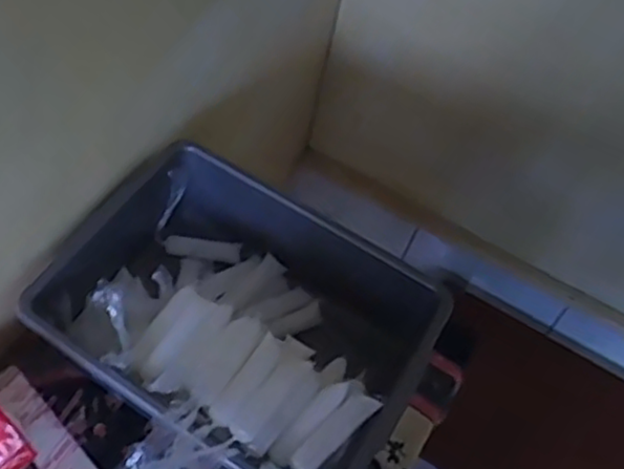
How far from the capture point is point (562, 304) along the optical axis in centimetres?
134.6

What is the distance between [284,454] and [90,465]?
0.204 meters

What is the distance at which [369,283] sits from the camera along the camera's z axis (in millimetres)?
862

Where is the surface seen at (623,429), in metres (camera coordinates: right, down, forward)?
(0.470, 0.296, 1.179)

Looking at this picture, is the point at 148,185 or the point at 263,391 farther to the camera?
the point at 148,185

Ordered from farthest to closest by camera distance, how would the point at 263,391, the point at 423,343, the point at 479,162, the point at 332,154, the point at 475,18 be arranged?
the point at 332,154, the point at 479,162, the point at 475,18, the point at 423,343, the point at 263,391

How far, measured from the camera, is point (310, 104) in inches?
54.22

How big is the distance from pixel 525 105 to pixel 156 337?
715 mm

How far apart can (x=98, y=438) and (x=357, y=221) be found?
2.398 ft

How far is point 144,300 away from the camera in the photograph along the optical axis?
2.710ft

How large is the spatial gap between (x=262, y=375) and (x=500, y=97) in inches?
27.17

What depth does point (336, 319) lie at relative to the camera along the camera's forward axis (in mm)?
923

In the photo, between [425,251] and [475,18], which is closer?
[475,18]

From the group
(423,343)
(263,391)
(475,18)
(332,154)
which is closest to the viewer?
(263,391)

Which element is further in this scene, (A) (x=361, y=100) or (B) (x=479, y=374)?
(A) (x=361, y=100)

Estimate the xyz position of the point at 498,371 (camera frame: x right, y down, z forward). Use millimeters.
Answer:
(284, 210, 1165)

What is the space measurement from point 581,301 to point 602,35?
57.1 centimetres

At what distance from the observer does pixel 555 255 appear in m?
1.364

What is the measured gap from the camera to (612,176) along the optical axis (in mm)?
1176

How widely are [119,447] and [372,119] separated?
2.721 feet

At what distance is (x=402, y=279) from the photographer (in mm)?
833

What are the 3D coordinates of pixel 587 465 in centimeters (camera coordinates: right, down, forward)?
(40.9, 34.4, 115.5)

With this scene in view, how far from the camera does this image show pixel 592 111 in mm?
1076
